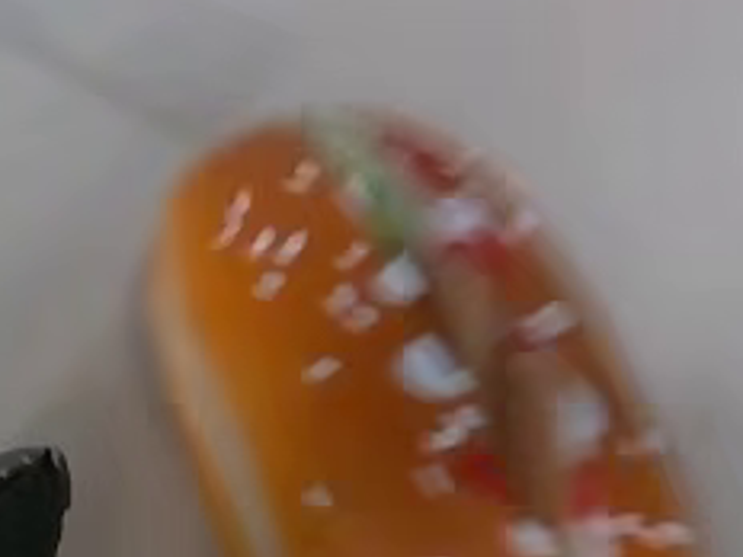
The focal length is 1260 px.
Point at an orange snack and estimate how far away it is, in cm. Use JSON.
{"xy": [443, 488], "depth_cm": 12.0}
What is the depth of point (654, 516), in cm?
12.8
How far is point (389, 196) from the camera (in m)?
0.141
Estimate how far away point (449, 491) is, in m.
0.120
